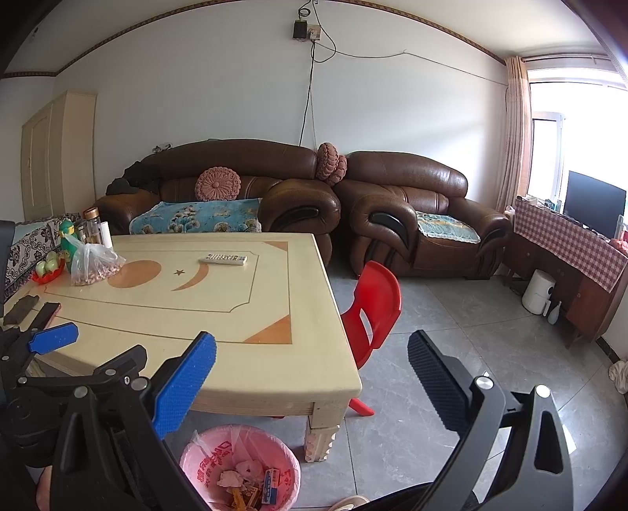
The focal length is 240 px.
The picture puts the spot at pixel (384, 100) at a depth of 5.9 ft.
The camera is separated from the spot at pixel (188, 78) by 5.1 ft.
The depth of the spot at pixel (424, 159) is 6.4 ft.
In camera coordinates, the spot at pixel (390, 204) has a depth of 4.6 ft.
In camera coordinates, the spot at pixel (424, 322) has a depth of 4.1 ft.
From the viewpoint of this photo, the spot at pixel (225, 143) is 5.7 ft away.
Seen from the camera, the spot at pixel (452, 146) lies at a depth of 6.6 ft.
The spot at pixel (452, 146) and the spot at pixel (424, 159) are 1.6 ft apart.
